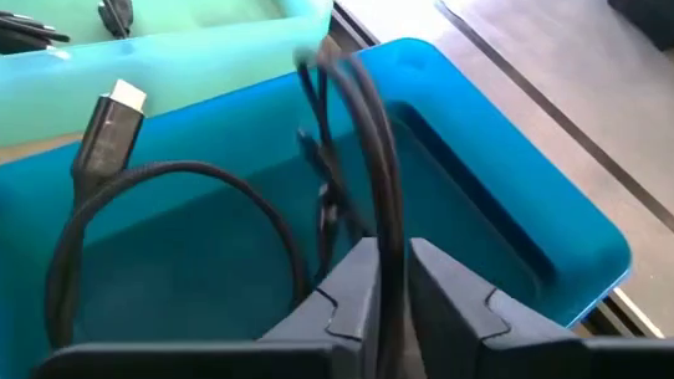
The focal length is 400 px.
what's the gap in depth from pixel (417,205) to pixel (654,225)
I need it in m. -> 1.129
I want to know how far pixel (187,37) is from the camera. I need it in m. -> 0.239
Guess how far pixel (131,183) is from the lens. I need it in m. -> 0.177
Could you work out the distance between pixel (40,374) and pixel (654,225), in m? -> 1.805
